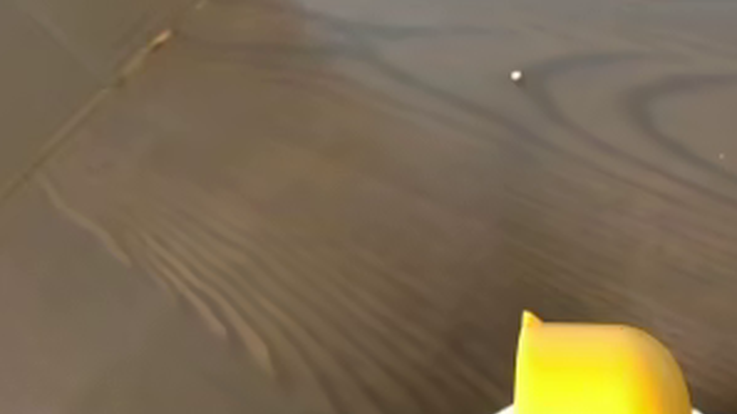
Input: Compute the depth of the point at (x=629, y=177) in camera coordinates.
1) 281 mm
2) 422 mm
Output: 2
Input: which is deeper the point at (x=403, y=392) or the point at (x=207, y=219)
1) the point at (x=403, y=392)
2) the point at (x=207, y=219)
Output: 2
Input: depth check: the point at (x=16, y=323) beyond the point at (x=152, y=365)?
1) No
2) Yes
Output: 2
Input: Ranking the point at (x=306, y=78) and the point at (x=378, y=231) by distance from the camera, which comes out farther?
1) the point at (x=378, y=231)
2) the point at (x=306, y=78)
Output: 2
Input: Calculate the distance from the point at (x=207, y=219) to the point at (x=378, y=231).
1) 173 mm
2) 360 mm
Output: 1
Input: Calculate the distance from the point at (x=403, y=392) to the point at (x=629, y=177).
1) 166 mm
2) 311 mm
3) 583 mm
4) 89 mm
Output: 1
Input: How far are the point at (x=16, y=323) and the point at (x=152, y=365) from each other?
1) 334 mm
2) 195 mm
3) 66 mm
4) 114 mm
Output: 2
